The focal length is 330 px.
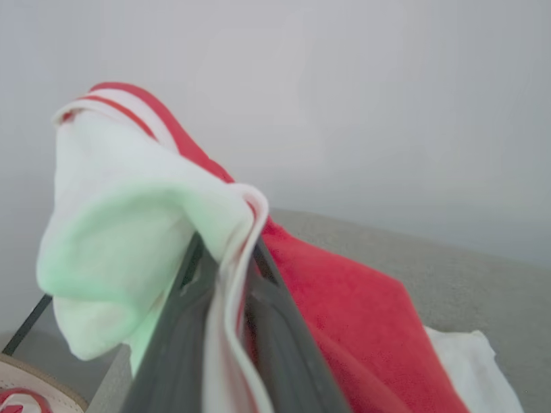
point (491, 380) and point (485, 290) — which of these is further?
point (485, 290)

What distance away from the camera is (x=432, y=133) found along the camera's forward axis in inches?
14.77

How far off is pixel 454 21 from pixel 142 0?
1.073 ft

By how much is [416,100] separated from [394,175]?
101mm

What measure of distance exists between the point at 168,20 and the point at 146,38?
0.044 metres

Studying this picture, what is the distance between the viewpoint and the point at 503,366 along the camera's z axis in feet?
0.916

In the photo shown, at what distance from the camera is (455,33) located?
1.004ft

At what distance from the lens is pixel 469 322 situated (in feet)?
0.994

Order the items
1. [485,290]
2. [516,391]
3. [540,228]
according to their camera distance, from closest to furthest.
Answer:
[516,391] < [485,290] < [540,228]

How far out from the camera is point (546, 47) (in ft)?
0.977

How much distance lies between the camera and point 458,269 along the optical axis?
0.343m

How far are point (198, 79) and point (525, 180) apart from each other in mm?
390

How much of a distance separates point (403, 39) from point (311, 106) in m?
0.114

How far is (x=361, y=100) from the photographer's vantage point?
37.0 cm

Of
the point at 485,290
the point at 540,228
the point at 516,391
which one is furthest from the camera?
the point at 540,228

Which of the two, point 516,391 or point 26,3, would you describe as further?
point 26,3

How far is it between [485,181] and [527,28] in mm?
162

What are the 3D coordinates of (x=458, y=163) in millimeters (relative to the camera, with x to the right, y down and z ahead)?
(201, -48, 392)

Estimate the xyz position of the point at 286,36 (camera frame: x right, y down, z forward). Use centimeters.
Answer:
(1.2, -17.8, 34.1)

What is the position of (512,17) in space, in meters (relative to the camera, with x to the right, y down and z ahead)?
(0.200, -0.159, 0.290)

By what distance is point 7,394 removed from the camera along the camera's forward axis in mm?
478

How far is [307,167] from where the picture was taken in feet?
1.492
